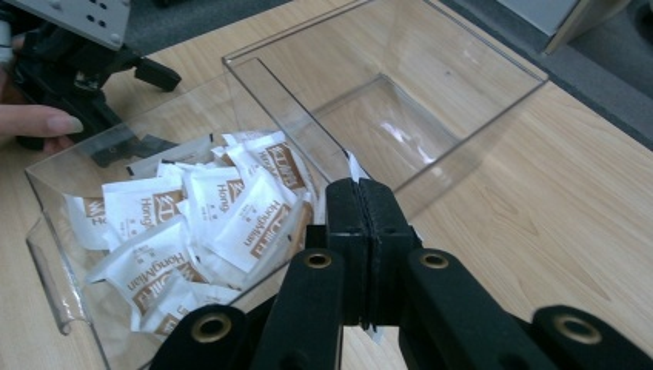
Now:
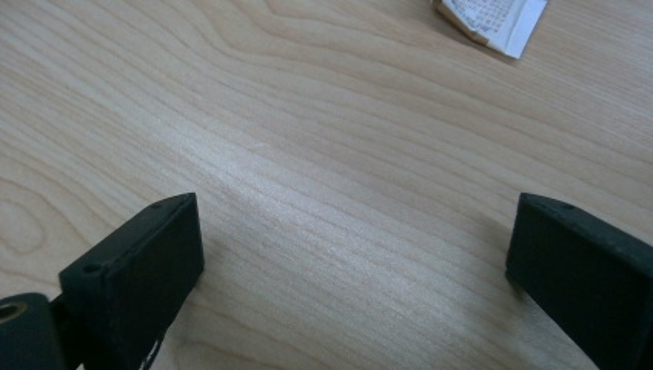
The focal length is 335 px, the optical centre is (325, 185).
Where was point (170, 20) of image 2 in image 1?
out of view
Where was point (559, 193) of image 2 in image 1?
out of view
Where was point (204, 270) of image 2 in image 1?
out of view
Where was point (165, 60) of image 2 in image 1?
out of view
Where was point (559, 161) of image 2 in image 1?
out of view
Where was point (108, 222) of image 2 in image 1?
out of view
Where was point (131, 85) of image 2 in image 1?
out of view
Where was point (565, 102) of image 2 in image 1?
out of view
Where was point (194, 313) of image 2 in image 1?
out of view
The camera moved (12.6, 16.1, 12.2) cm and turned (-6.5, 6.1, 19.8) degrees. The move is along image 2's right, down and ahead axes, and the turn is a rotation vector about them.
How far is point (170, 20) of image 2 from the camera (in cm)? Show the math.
Match in image 1: out of view, so can't triangulate
Estimated depth ≈ 13.9 cm
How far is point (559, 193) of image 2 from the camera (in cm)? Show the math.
Match in image 1: out of view, so can't triangulate
Estimated depth ≈ 10.8 cm
